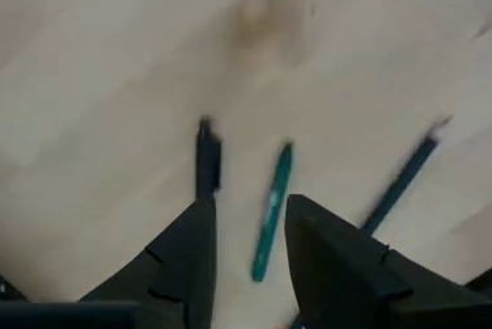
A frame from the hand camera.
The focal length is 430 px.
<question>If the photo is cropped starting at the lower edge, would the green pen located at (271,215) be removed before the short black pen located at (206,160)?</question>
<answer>yes</answer>
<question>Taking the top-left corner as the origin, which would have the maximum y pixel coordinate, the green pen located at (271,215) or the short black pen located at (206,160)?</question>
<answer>the green pen</answer>
